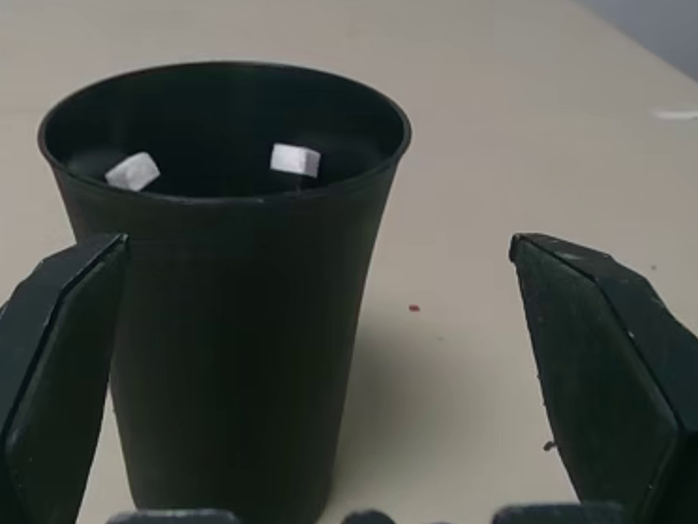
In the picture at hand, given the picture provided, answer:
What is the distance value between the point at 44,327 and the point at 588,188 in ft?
1.31

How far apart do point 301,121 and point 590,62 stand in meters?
0.51

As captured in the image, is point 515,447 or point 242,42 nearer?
point 515,447

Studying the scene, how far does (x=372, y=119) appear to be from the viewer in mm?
203

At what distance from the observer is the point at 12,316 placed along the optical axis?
0.09 meters

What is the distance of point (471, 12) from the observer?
79.0 cm

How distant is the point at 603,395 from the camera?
9.9 centimetres

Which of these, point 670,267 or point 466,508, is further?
point 670,267

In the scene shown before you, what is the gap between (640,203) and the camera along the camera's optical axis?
431 mm

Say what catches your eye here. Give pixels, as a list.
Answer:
- tall black cup [226, 277]

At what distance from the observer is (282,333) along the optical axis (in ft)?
0.57

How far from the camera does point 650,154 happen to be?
49.1 centimetres

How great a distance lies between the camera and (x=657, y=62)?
0.67m

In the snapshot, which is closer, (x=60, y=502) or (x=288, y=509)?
(x=60, y=502)

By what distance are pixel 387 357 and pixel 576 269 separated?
192 millimetres

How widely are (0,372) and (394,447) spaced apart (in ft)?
0.63

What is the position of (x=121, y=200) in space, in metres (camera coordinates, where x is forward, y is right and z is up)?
(0.146, -0.046, 0.013)

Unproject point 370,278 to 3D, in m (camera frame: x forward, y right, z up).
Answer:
(0.342, 0.009, -0.007)
